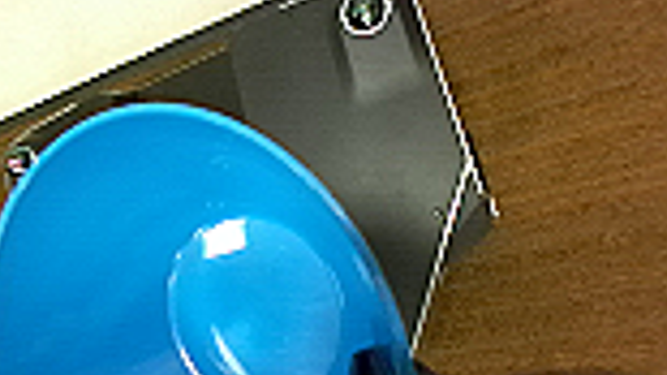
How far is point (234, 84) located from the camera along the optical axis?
51.4cm

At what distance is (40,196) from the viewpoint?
0.142 m

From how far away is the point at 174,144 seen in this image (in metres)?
0.142

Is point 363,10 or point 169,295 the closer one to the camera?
point 169,295

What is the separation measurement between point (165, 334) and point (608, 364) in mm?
675

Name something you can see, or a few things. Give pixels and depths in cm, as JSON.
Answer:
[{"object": "blue bowl", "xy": [182, 269], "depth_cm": 18.5}]

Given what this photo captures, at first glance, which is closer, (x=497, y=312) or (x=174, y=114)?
(x=174, y=114)

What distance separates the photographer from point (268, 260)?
0.173 m

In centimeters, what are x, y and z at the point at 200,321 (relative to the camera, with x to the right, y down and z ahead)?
(-6.4, 6.4, 18.3)

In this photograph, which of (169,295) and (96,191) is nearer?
(96,191)

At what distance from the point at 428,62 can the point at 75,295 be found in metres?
0.369

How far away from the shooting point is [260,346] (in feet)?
0.568

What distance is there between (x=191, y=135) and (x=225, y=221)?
0.057 meters

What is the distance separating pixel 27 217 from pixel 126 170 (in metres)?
0.039

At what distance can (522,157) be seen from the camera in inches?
21.70

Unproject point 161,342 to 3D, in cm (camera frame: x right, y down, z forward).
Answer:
(-8.1, 7.3, 18.0)

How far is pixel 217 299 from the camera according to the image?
0.181m

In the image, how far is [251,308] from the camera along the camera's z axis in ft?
0.574
